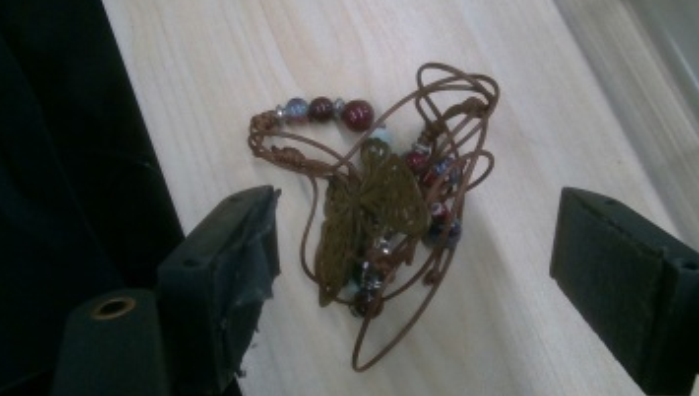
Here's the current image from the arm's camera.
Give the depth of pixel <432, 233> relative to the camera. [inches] 5.1
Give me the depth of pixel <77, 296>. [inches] 8.0
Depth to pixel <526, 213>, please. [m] 0.130
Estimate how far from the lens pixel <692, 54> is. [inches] 5.2
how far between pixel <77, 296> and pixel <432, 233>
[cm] 16.9
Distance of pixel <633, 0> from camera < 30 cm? Yes.
